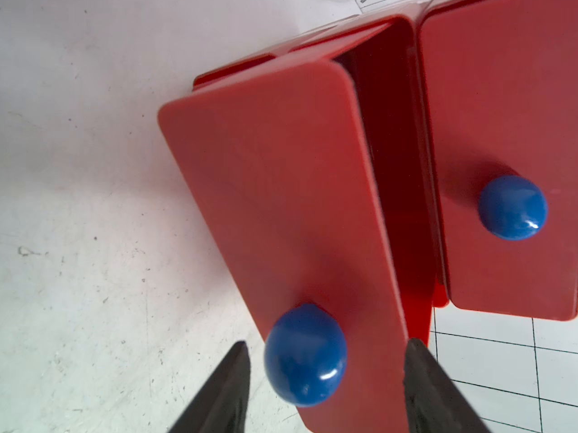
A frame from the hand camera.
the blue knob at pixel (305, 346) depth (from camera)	10.1cm
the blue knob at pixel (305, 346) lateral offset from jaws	left: 0.3cm
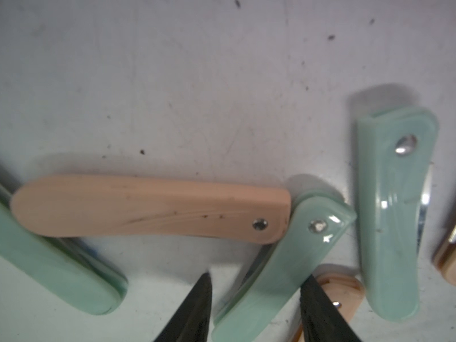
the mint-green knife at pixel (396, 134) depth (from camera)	5.8cm
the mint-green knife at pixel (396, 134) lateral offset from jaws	right: 4.5cm
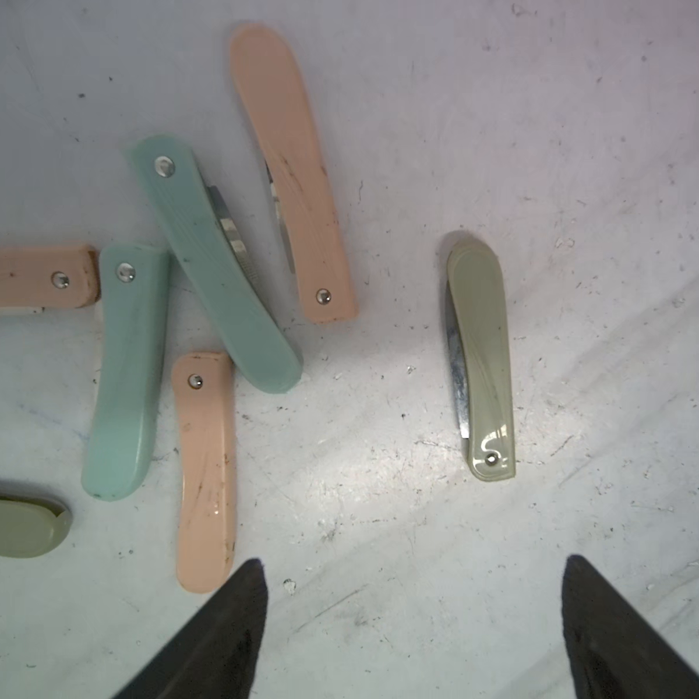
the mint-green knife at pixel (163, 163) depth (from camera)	13.8cm
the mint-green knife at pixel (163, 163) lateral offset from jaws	left: 8.2cm
